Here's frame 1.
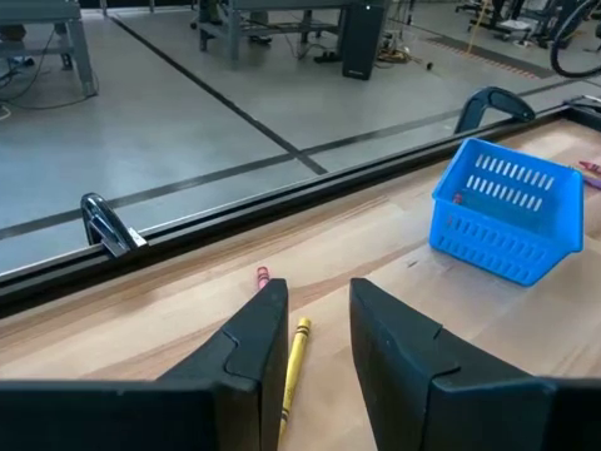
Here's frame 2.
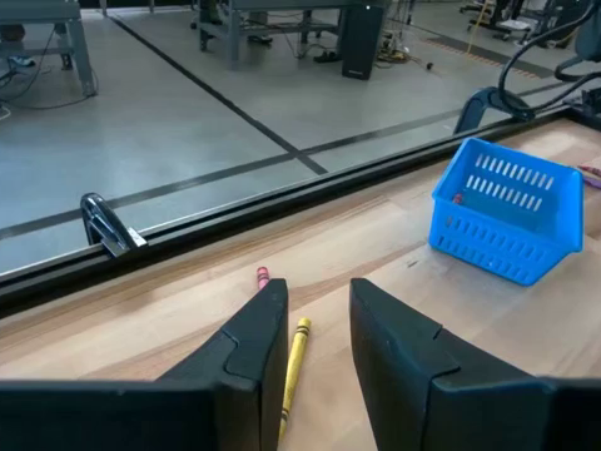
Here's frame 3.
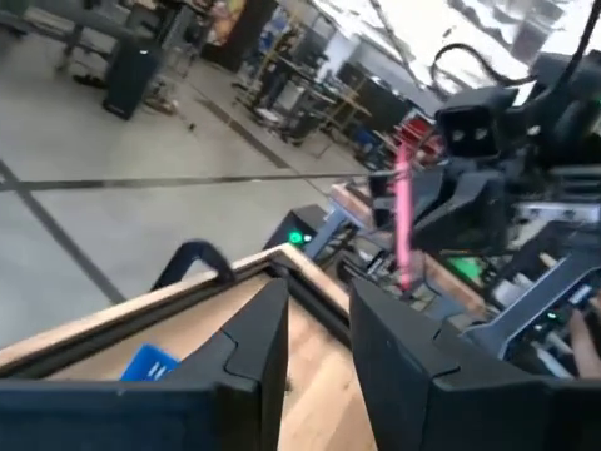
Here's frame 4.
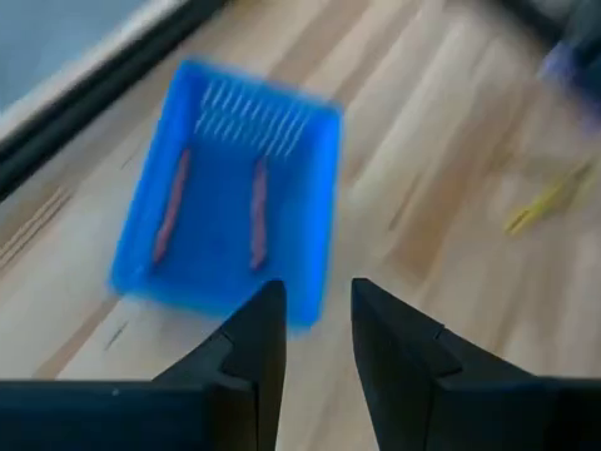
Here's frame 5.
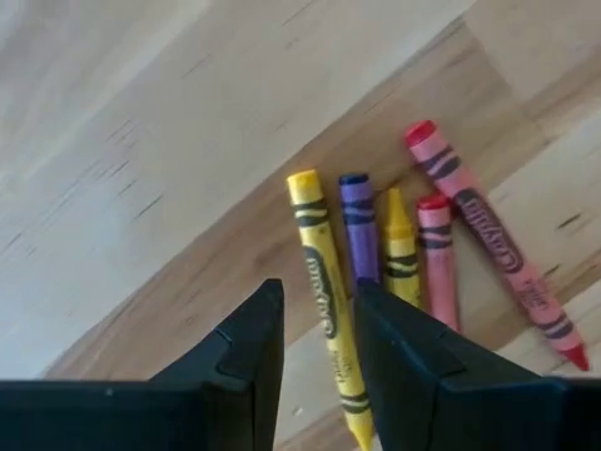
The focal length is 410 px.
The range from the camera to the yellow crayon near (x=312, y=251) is 11 cm.
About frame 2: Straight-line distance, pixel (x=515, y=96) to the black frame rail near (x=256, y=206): 47 cm.
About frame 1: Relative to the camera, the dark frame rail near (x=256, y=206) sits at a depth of 37 cm.
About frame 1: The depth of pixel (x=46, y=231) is 157 cm.
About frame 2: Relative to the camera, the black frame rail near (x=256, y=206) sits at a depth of 37 cm.
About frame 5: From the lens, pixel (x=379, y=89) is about 11 cm away.
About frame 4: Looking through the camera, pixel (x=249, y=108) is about 28 cm away.
